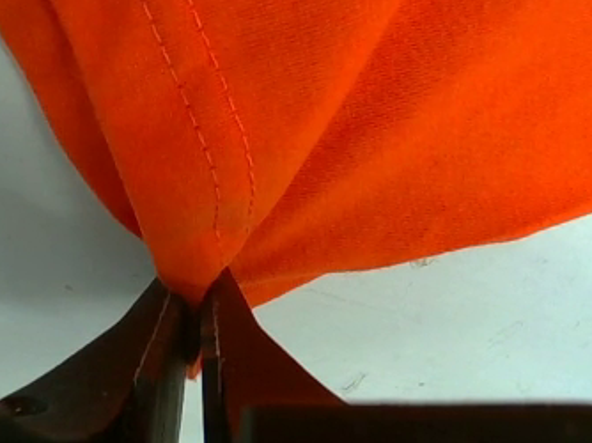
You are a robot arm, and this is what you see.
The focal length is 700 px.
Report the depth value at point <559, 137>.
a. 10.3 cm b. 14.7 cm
b
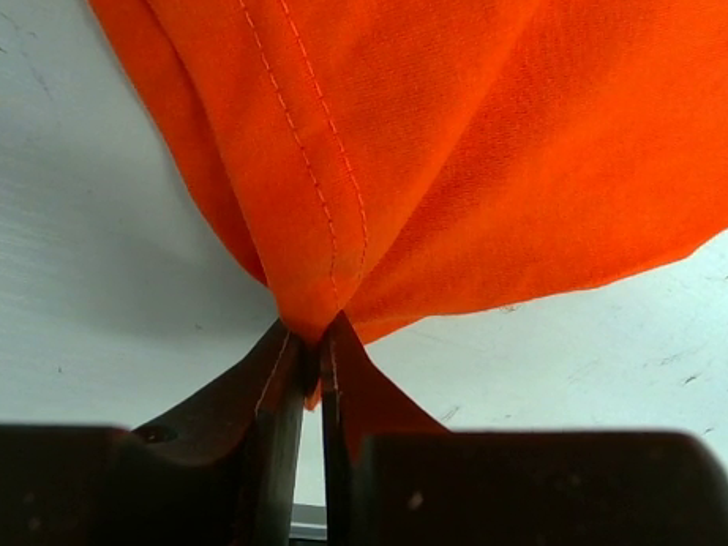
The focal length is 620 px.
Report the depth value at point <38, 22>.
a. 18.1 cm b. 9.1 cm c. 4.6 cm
b
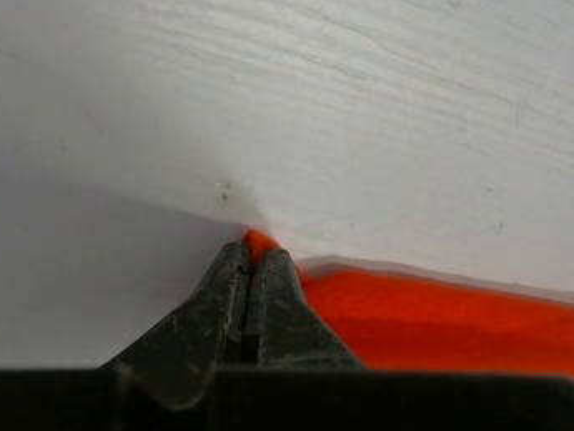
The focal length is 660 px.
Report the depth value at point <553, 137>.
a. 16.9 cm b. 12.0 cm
a
